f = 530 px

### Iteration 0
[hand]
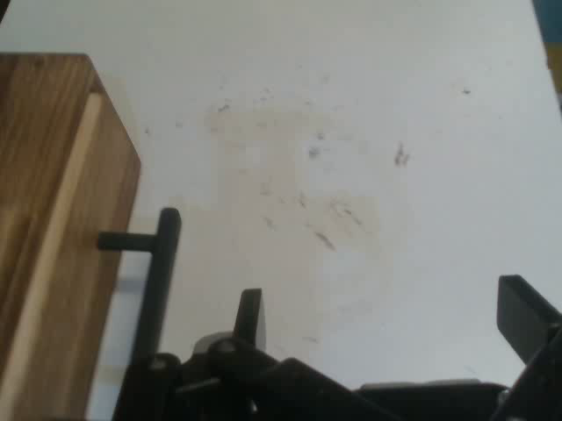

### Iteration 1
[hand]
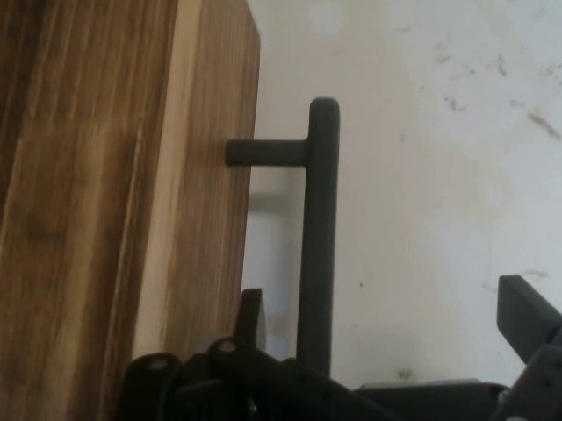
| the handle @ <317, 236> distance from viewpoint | 23.8 cm |
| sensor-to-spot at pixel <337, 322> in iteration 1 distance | 29.2 cm |
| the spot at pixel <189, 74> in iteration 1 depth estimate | 21.0 cm |
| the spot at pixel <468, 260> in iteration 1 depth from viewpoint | 28.9 cm |
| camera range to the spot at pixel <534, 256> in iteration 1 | 28.5 cm |
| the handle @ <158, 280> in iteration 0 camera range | 36.5 cm |
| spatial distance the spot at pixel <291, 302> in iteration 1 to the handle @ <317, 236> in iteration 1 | 7.3 cm |
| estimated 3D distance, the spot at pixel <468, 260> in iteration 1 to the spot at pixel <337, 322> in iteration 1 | 7.8 cm |
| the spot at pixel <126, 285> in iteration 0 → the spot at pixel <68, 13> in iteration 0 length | 32.9 cm |
